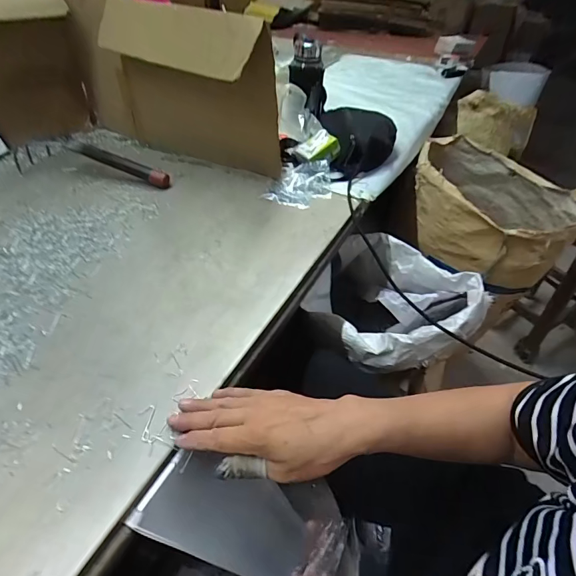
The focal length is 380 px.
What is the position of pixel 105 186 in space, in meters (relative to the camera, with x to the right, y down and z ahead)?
(-0.344, -0.191, 0.716)

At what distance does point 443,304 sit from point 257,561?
499 mm

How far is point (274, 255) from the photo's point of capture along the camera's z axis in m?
0.57

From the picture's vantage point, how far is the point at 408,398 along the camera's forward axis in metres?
0.37

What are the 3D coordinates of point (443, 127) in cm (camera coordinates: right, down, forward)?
(56.0, -57.9, 137.0)

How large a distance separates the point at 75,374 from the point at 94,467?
0.11 meters

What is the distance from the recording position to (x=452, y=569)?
1.288 feet

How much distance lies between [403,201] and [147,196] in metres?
0.61

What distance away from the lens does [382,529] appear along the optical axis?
0.43 metres

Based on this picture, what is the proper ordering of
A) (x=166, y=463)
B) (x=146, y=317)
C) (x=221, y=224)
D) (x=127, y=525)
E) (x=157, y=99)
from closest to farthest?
(x=127, y=525) → (x=166, y=463) → (x=146, y=317) → (x=221, y=224) → (x=157, y=99)

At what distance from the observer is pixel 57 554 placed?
291 mm

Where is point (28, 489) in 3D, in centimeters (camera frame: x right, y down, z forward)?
(-22.1, 17.1, 32.4)

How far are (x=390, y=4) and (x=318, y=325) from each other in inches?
92.61

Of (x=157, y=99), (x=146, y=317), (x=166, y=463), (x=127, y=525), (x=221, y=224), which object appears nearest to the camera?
(x=127, y=525)

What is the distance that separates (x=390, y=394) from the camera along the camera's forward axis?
2.324 ft

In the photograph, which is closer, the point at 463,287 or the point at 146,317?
the point at 146,317

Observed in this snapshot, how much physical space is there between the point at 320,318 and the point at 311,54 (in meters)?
0.63

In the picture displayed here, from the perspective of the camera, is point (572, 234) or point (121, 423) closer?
point (121, 423)

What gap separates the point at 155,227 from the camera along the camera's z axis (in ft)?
2.02

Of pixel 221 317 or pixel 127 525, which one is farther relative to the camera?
pixel 221 317

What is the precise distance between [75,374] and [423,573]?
424 millimetres

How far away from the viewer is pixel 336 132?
75.3 centimetres

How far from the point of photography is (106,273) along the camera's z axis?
52.6cm
